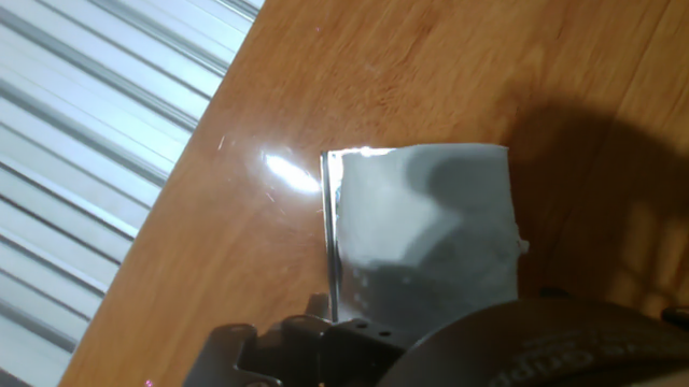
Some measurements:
[request] Would you say the spot at pixel (x=433, y=210) lies more than 19 inches from where the camera is? Write 1 for yes and 0 for no.
[reply] 0
[request] Estimate how far from the lens the spot at pixel (x=389, y=45) is. Report lengths in inches. Just the number.
[reply] 14
[request] Can you measure the spot at pixel (x=586, y=256) to the spot at pixel (x=271, y=157), in inches? Just the number.
[reply] 9
[request] What depth would a depth sensor at the camera report for the spot at pixel (x=271, y=157), in inches? Just the number.
[reply] 14
[request] How far into the scene is the spot at pixel (x=452, y=87), counting from the camera, in inches? Just the number.
[reply] 14
[request] From where this photo was taken, how far away is the spot at pixel (x=460, y=52), in inches? Just the number.
[reply] 14
[request] Camera-to-spot at pixel (x=123, y=244) range, in inches? Just the number.
[reply] 14
[request] Give me the direct distance from the spot at pixel (x=452, y=87) to the spot at pixel (x=123, y=244). Report lengths in inches. Just the number.
[reply] 10
